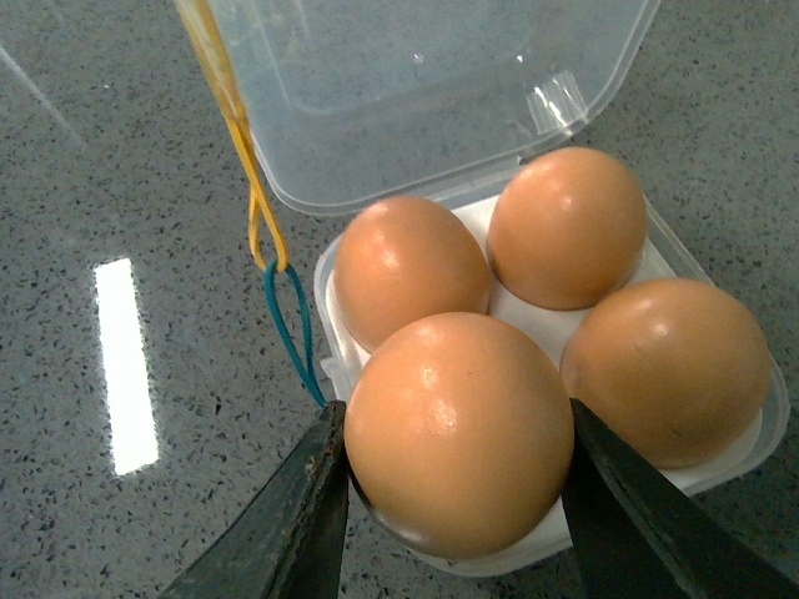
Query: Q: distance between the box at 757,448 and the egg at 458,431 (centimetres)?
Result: 7.9 cm.
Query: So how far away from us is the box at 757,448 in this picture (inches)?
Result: 4.3 in.
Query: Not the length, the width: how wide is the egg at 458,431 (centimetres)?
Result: 3.9 cm.
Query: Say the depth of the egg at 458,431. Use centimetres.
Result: 7.5 cm.
